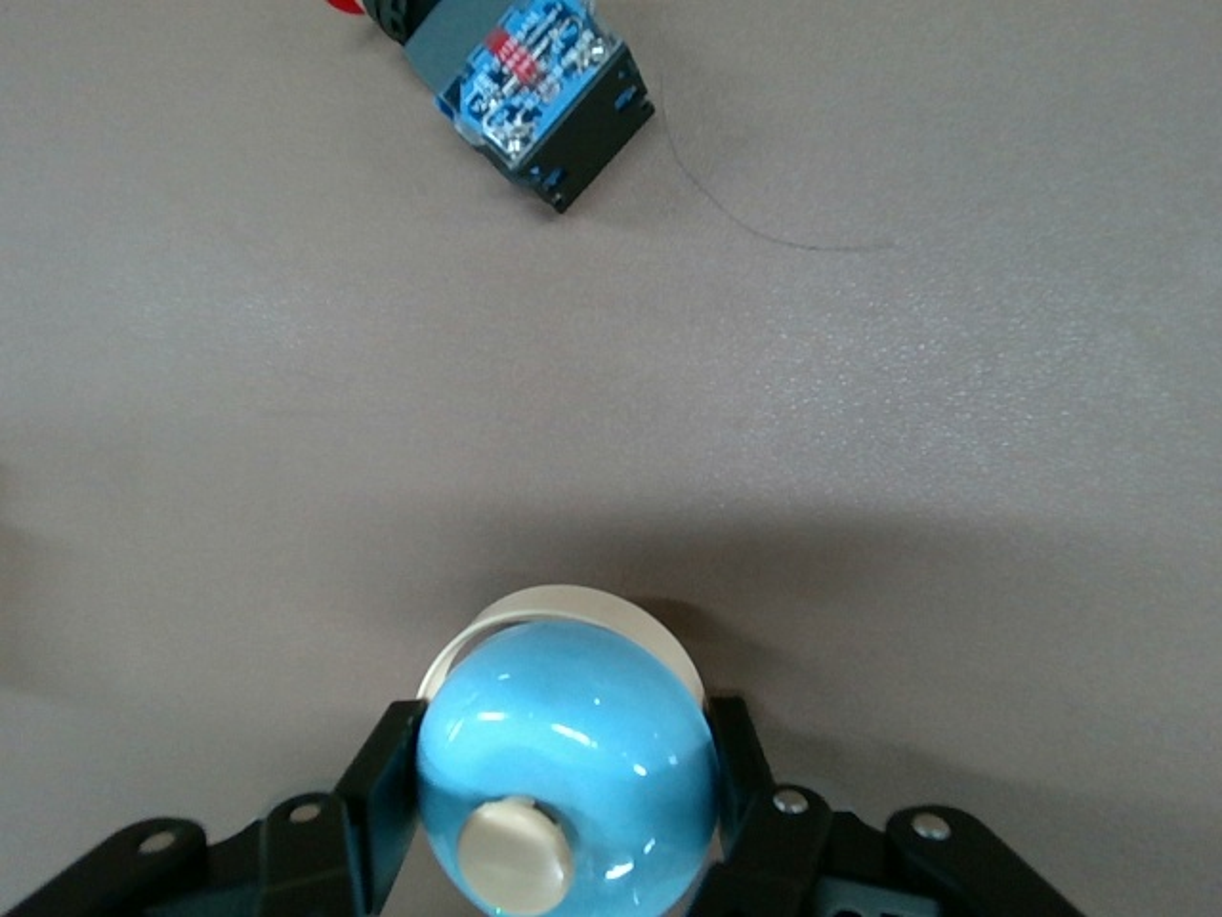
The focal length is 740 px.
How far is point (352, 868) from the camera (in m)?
0.093
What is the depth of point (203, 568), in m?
0.201
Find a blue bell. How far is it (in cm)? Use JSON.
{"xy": [566, 765], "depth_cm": 11.9}
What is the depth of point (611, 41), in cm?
13.9
